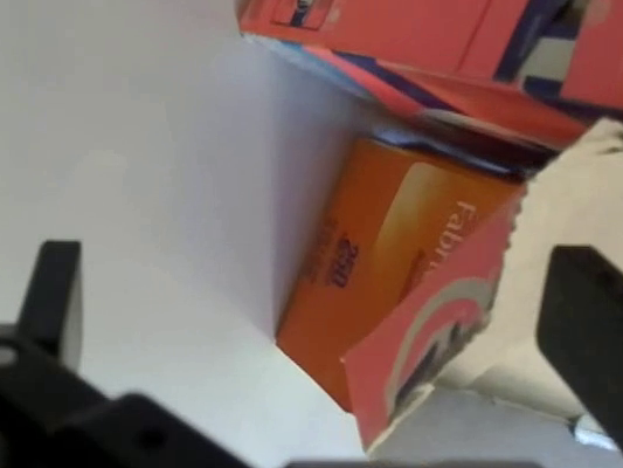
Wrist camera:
Question: Which is further into the scene, the spot at pixel (x=63, y=112) or the spot at pixel (x=544, y=70)?
Options: the spot at pixel (x=544, y=70) | the spot at pixel (x=63, y=112)
Answer: the spot at pixel (x=63, y=112)

Question: Kindly provide the distance between the spot at pixel (x=615, y=335) and the spot at pixel (x=533, y=192).
Options: 8.7cm | 2.8cm | 4.9cm
Answer: 4.9cm

Question: Give me the direct distance from the spot at pixel (x=544, y=70) to the spot at pixel (x=63, y=112).
Options: 3.1cm | 5.7cm | 20.1cm | 10.8cm
Answer: 20.1cm

Question: The spot at pixel (x=533, y=192): more than 45cm from the lens or not?
Options: Yes | No
Answer: No

